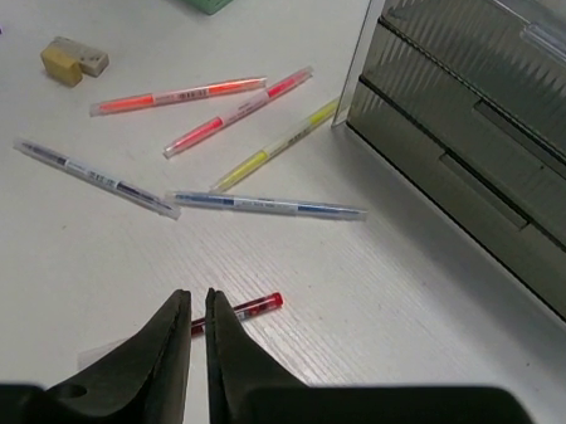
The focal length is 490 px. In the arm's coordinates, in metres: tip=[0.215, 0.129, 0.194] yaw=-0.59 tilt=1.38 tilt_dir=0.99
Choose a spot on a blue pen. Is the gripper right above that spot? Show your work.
Blue pen: pixel (184, 196)
Where the gripper would land: (208, 411)
Offset right in the image: about -0.021 m
Offset up in the image: about 0.156 m
Image right, in the arm's axes = (cos(yaw), sin(yaw)) = (cos(-0.59), sin(-0.59)) = (0.831, -0.556)
Image up, in the arm's axes = (-sin(yaw), cos(yaw)) = (0.556, 0.831)
Move = offset right * image right + offset up * image up = -0.021 * (0.831, -0.556) + 0.156 * (0.556, 0.831) = (0.069, 0.141) m
Target = tip + move = (0.215, 0.129) + (0.069, 0.141) = (0.284, 0.270) m
Distance to move = sqrt(0.069^2 + 0.141^2) = 0.157 m
Lined up (within 0.02 m)? 0.157 >= 0.02, so no
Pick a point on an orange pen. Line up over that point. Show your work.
Orange pen: pixel (234, 86)
Where the gripper would land: (208, 411)
Offset right in the image: about 0.018 m
Offset up in the image: about 0.268 m
Image right, in the arm's axes = (cos(yaw), sin(yaw)) = (cos(-0.59), sin(-0.59)) = (0.831, -0.556)
Image up, in the arm's axes = (-sin(yaw), cos(yaw)) = (0.556, 0.831)
Move = offset right * image right + offset up * image up = 0.018 * (0.831, -0.556) + 0.268 * (0.556, 0.831) = (0.164, 0.213) m
Target = tip + move = (0.215, 0.129) + (0.164, 0.213) = (0.379, 0.342) m
Distance to move = sqrt(0.164^2 + 0.213^2) = 0.269 m
Lined up before the move (within 0.02 m)? 0.269 >= 0.02, so no
